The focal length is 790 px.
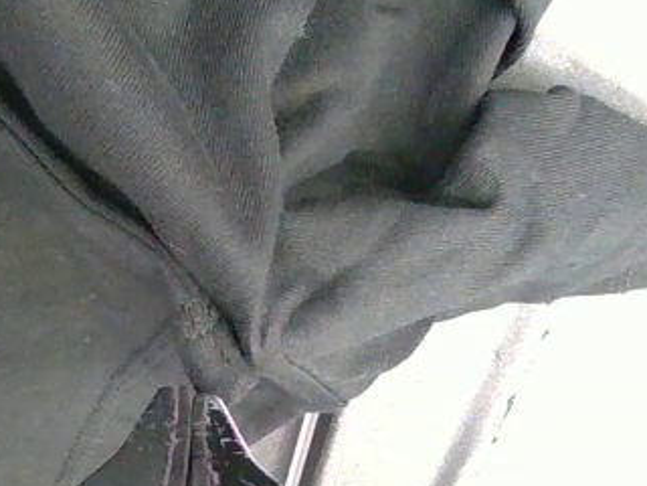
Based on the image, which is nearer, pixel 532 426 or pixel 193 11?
pixel 193 11

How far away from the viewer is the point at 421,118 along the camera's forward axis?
19.8 cm

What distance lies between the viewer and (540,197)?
193 millimetres

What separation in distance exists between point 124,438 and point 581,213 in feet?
0.424

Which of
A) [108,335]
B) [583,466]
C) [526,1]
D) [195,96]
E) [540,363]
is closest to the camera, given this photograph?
[195,96]

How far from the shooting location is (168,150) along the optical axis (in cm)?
15.6

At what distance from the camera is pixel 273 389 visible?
0.693ft

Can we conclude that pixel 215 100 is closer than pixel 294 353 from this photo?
Yes

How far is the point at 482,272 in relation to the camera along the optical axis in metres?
0.195

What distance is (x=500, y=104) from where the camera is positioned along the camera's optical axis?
192 mm

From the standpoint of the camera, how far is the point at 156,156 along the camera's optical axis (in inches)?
6.12

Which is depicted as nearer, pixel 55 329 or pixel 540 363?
pixel 55 329

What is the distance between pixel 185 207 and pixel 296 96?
1.66 inches

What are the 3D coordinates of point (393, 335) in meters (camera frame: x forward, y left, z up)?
(0.207, -0.017, -0.024)

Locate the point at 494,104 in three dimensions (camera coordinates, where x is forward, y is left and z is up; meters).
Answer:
(0.192, -0.038, 0.031)

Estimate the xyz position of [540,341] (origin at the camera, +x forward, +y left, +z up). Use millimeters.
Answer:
(262, -68, -32)

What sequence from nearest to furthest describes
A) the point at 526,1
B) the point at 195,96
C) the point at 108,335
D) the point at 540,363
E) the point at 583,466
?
the point at 195,96, the point at 526,1, the point at 108,335, the point at 540,363, the point at 583,466

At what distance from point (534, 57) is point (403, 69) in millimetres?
34

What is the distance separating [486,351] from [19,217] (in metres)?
0.151

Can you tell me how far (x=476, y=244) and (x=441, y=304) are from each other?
19 millimetres

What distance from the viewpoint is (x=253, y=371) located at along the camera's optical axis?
18.8 cm

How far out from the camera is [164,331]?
206mm

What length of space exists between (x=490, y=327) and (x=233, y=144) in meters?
0.122
